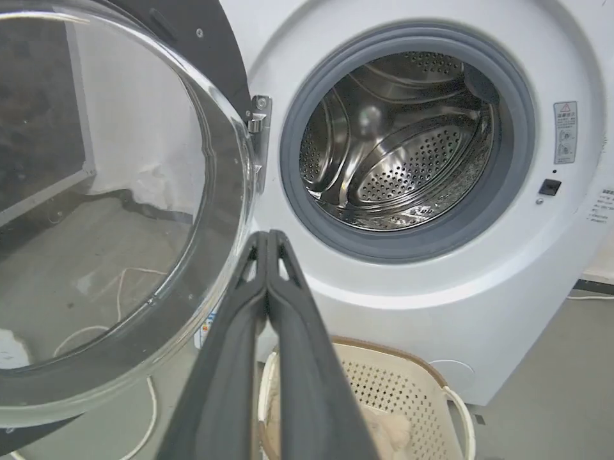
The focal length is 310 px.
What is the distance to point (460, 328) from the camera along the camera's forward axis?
0.55 meters

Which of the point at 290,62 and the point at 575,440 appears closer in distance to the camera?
the point at 290,62

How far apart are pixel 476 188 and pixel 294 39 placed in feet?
1.11

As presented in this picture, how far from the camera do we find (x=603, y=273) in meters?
1.10

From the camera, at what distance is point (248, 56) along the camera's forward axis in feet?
1.26

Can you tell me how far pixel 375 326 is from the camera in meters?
0.57

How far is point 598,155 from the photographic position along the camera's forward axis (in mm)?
407

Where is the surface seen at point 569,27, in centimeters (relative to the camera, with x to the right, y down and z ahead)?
(29.0, -22.4, 34.6)

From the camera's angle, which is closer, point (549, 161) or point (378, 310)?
point (549, 161)

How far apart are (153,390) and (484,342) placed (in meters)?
0.61

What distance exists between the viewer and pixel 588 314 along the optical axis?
1.01 metres

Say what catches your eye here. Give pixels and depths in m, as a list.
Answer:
- steel drum (400, 140): 0.802 m

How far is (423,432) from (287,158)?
0.51 m

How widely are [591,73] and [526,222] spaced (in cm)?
20.0

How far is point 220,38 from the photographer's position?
0.30 meters

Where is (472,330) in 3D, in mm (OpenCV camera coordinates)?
(279, 170, 554)

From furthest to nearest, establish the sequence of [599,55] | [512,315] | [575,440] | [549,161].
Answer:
1. [575,440]
2. [512,315]
3. [549,161]
4. [599,55]

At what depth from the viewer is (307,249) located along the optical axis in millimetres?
526
